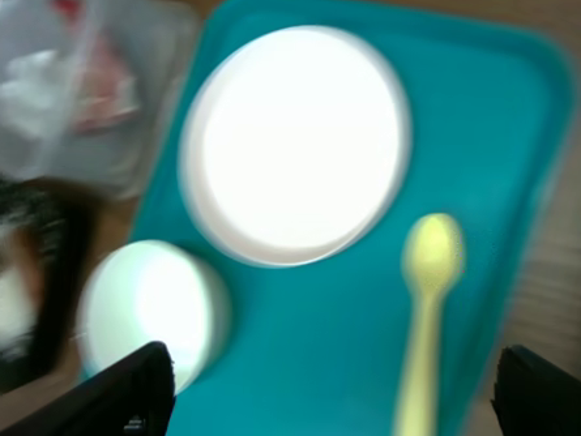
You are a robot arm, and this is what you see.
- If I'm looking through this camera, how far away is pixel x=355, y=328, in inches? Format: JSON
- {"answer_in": 12.2}
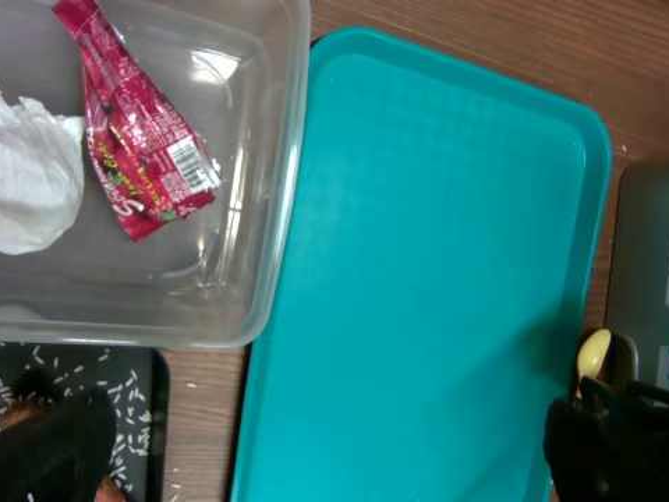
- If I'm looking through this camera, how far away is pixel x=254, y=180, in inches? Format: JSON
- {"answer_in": 12.3}
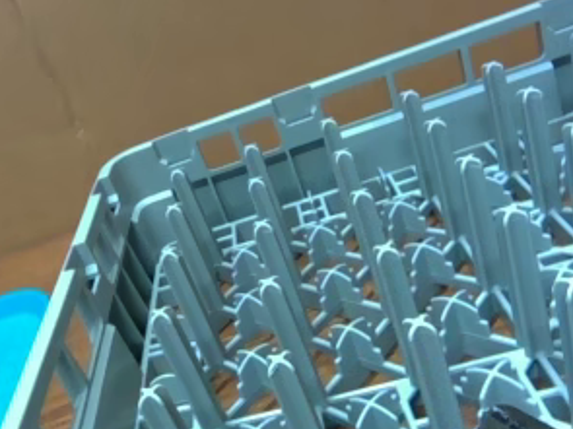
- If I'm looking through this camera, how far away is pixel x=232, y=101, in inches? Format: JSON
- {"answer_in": 23.2}
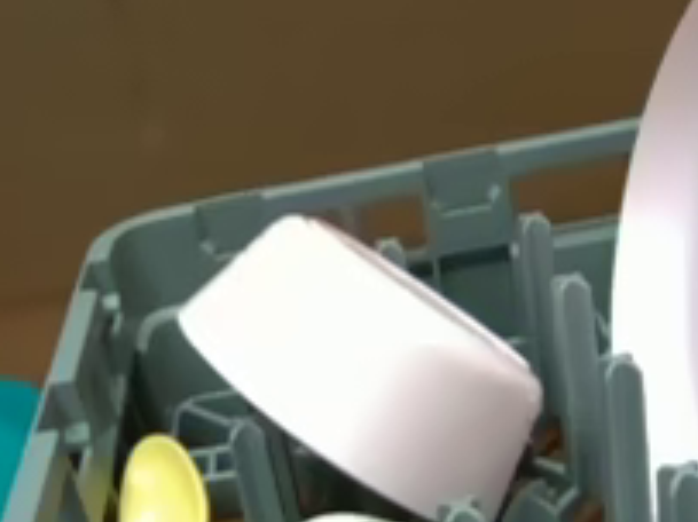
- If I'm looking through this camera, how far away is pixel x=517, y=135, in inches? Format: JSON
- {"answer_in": 23.9}
